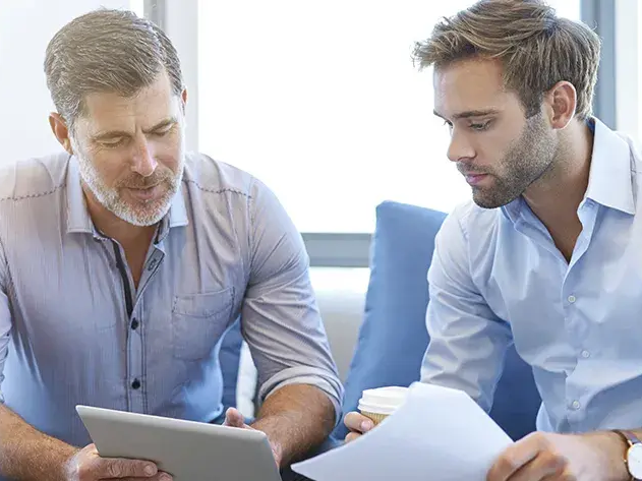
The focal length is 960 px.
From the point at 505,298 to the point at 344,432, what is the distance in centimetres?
47

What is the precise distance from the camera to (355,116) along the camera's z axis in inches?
104

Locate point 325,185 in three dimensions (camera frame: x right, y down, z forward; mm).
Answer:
(11, -153, 2692)

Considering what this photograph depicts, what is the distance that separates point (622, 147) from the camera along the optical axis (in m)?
1.52

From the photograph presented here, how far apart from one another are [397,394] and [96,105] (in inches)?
28.5

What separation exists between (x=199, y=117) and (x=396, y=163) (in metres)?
0.59

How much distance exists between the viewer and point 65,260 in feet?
5.58

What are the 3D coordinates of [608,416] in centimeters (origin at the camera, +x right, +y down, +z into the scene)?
(46, 28, 155)

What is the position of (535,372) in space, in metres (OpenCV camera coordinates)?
(0.37, 0.23, 1.65)

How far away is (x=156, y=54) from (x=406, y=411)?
917 mm

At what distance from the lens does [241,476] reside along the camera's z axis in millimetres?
1246

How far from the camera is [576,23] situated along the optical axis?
156cm

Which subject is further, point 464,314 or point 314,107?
point 314,107

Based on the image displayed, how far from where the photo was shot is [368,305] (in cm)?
194

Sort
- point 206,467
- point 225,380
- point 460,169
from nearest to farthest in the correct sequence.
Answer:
1. point 206,467
2. point 460,169
3. point 225,380

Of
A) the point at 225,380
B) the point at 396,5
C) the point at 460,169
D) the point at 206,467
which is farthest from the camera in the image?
the point at 396,5

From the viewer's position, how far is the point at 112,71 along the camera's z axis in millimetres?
1597

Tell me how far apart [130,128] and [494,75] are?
0.60 metres

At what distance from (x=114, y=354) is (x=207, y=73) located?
1247 mm

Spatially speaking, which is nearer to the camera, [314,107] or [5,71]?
[5,71]

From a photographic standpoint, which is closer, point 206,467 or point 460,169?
point 206,467

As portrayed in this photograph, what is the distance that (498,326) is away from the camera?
5.53 ft

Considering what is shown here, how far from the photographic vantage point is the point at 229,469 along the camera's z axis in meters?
1.23
